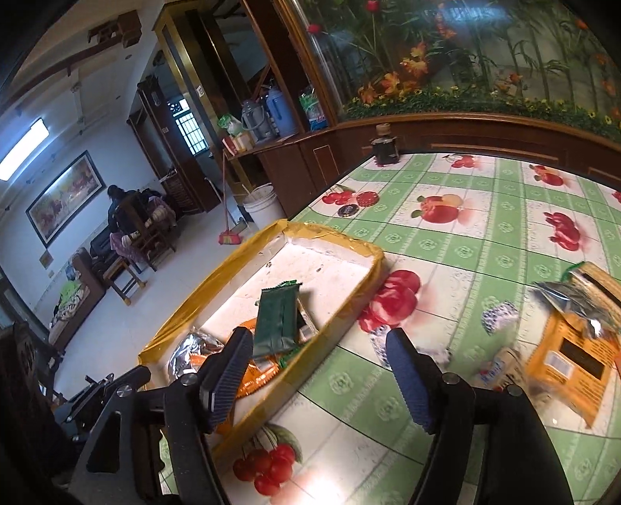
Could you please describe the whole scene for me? A gripper reaches over a table that holds a shallow box and several wrapped packets, some inside the box and some beside it. Behind the table are a wooden ledge with containers on it and a decorative panel of plants and flowers. To the left, a person sits in a room with a framed picture on the wall.
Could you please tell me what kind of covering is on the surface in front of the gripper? A green and white tablecloth with fruit pictures
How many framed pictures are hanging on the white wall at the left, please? One
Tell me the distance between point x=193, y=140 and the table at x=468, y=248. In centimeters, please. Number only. 512.3
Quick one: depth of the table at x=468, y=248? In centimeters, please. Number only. 24.3
